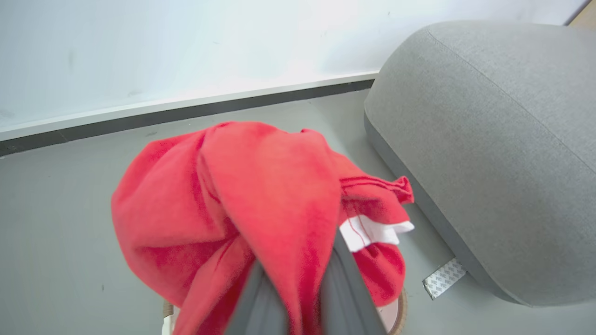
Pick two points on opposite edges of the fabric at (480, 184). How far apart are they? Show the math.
Real size: about 51.6 cm
Endpoints: (480, 22), (480, 282)
Size in pixels = 282 - 22 = 260 px
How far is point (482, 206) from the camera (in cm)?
38.3
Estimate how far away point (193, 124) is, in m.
0.602
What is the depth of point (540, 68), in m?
0.349
